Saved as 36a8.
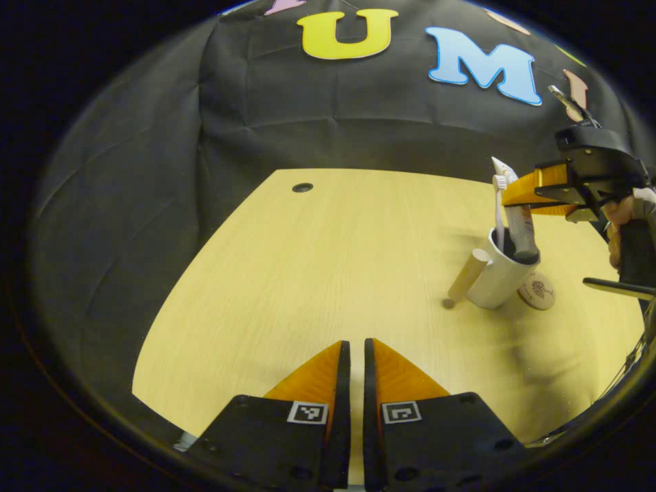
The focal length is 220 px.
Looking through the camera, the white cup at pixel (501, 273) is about 0.200 m away.
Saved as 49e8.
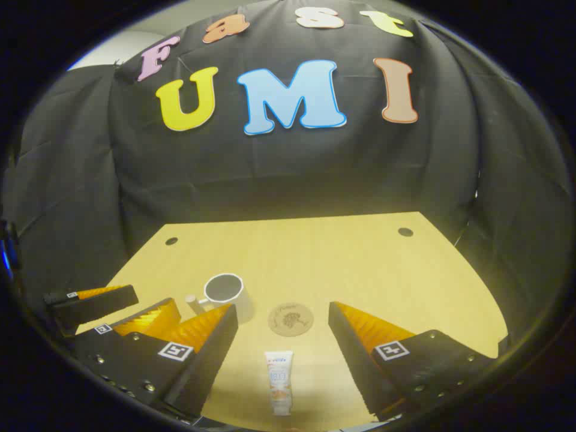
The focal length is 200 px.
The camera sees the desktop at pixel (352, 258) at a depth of 0.477 m.
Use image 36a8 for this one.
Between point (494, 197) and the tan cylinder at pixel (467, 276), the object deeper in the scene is point (494, 197).
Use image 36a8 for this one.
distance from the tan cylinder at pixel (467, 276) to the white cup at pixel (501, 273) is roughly 0.051 m
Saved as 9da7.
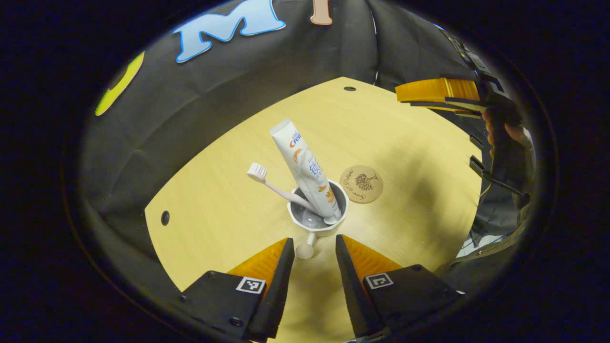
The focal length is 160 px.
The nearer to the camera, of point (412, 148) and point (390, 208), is point (390, 208).
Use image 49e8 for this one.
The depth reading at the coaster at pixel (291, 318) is 0.313 m.
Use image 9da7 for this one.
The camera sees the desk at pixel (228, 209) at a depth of 0.308 m.
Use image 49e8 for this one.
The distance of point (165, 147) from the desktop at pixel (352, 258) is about 0.861 m.
